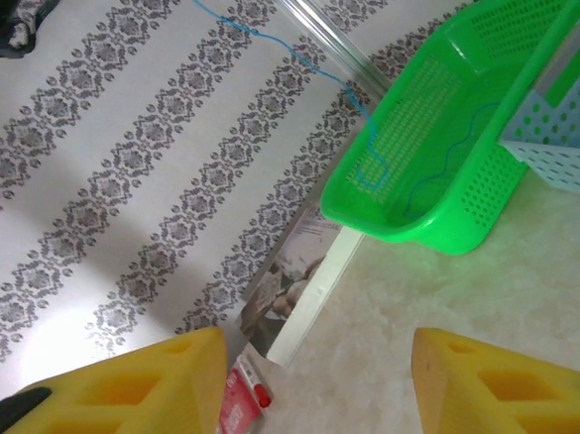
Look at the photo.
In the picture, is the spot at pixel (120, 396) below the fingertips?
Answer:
yes
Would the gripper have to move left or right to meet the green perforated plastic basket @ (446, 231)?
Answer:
right
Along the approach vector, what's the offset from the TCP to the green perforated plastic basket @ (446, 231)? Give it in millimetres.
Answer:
259 mm
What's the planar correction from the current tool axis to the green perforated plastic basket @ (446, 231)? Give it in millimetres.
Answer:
right: 126 mm and down: 119 mm
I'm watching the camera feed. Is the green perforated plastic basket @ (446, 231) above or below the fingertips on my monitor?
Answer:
above
